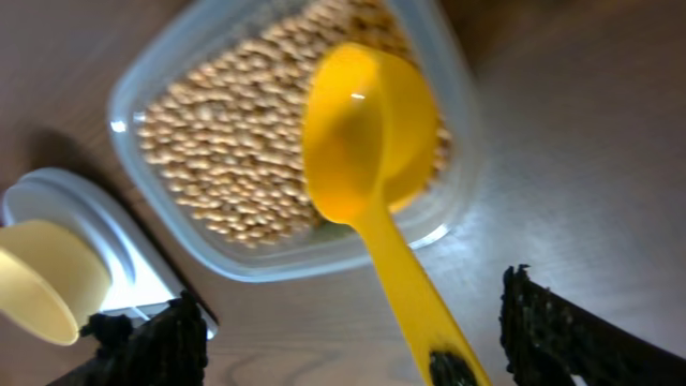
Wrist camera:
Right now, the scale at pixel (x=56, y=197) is 310 mm from the gripper tips.
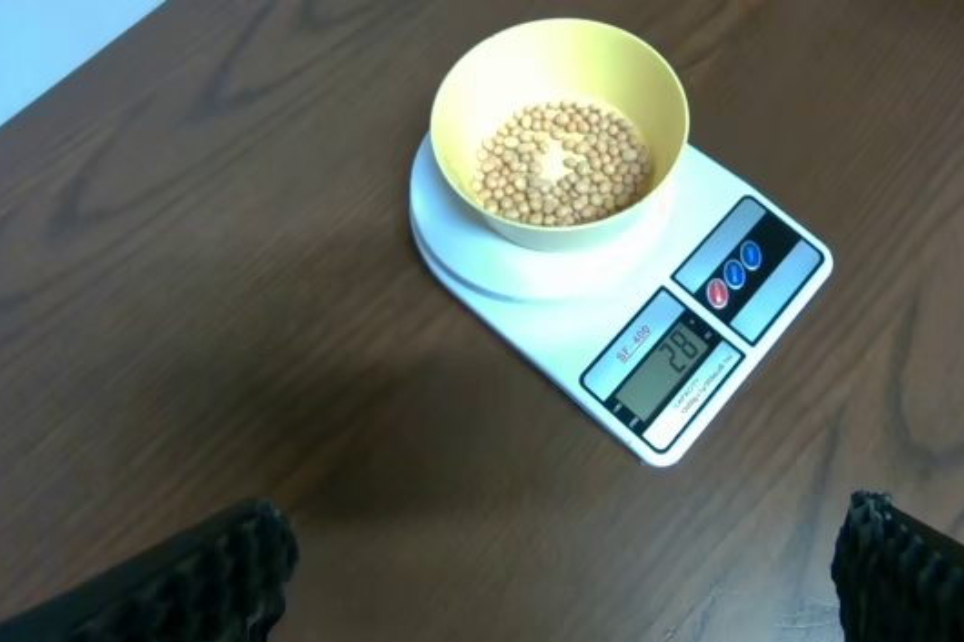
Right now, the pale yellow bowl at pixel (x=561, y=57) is 270 mm from the gripper tips.
